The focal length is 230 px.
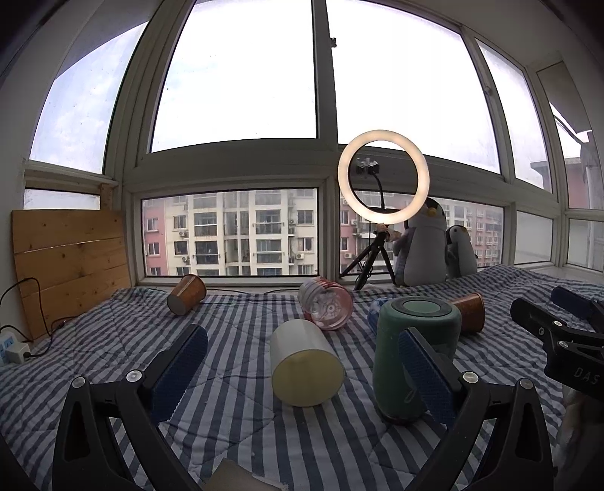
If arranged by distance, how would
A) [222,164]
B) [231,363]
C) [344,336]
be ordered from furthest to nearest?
[222,164] > [344,336] > [231,363]

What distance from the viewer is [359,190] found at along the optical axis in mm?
655

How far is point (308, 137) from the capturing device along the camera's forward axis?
2.189ft

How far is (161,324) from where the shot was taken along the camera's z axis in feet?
1.26

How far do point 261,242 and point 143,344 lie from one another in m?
0.51

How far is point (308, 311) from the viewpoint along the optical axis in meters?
0.39

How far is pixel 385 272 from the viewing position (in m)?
0.77

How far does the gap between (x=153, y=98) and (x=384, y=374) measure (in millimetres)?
1005

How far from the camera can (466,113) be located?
0.71 m

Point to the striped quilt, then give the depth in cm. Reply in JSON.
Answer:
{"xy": [234, 434], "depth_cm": 16.3}

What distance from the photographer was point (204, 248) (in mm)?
735

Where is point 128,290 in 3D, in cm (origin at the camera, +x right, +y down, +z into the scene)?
(-49.8, 9.4, 52.5)

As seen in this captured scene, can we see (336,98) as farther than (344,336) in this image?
Yes

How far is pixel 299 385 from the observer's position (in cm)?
20.5

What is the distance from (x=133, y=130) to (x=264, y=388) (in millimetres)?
893

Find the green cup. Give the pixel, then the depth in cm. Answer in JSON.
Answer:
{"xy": [390, 358], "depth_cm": 16.5}

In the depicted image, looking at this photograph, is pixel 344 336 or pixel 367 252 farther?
pixel 367 252

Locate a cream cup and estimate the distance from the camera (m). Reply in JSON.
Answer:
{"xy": [306, 365], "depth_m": 0.205}

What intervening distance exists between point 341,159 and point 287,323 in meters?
0.49

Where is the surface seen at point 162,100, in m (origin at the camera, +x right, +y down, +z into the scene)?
(-0.517, -0.580, 0.596)
